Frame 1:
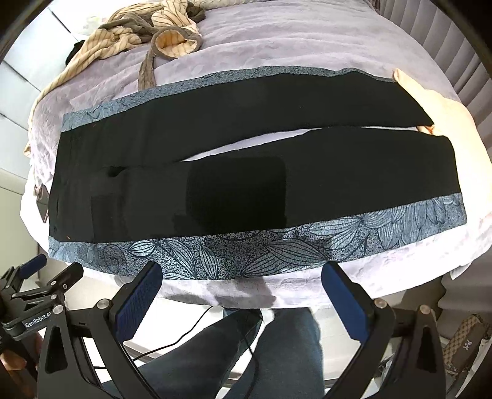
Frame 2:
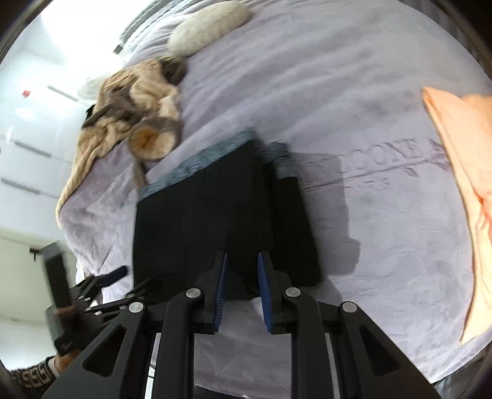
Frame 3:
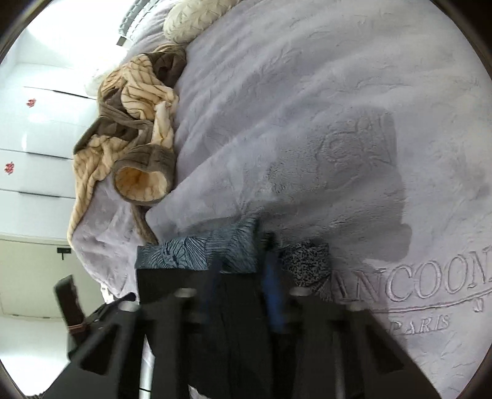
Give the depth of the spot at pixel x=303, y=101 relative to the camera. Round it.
14 centimetres.

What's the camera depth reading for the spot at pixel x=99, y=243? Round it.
38 centimetres.

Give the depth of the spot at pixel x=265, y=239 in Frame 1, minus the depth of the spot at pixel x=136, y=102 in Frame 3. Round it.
-16 centimetres.

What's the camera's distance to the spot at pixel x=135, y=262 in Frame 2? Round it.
24 centimetres.

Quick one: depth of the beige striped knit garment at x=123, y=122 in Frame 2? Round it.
41 centimetres.

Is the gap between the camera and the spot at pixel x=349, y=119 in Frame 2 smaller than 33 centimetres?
Yes.

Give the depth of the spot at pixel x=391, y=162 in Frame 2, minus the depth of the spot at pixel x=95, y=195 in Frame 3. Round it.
-23 centimetres.

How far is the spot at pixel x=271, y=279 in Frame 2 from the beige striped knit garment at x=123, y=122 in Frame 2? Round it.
55 centimetres.

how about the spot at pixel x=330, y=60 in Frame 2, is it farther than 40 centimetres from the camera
No.

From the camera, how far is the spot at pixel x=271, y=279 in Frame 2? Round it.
9 centimetres.

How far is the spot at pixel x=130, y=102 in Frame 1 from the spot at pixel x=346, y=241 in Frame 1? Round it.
43 centimetres.

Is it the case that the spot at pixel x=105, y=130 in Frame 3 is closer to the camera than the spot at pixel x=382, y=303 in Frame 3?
No.

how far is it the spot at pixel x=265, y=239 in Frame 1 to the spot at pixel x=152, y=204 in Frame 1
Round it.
13 centimetres.

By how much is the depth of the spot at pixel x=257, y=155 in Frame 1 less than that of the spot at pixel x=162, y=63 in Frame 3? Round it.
15 centimetres.

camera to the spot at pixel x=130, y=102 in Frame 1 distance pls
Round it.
29 centimetres.

